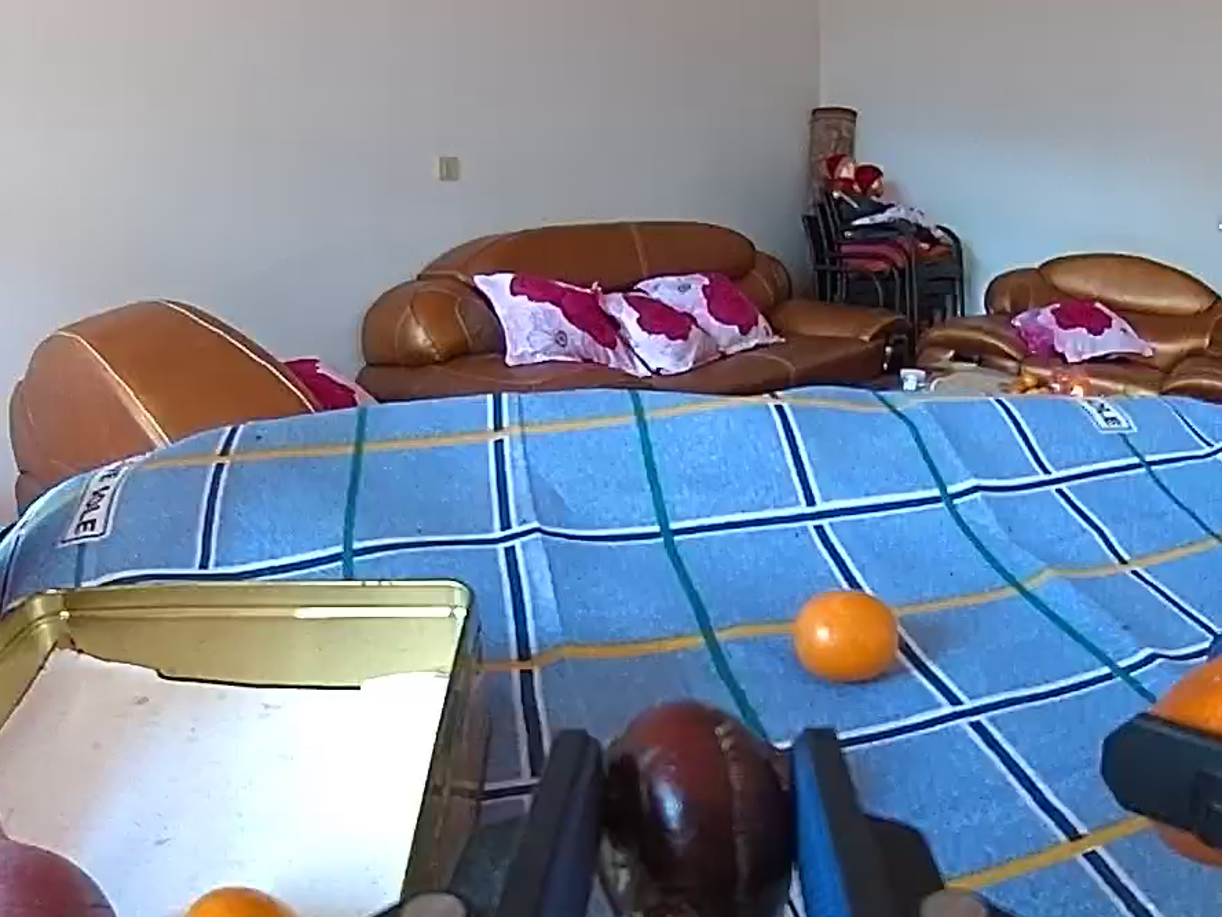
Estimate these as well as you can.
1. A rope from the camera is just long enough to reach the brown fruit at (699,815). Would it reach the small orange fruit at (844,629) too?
no
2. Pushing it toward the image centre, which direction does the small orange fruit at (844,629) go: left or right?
left
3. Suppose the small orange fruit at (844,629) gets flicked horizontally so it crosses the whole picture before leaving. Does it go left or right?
left
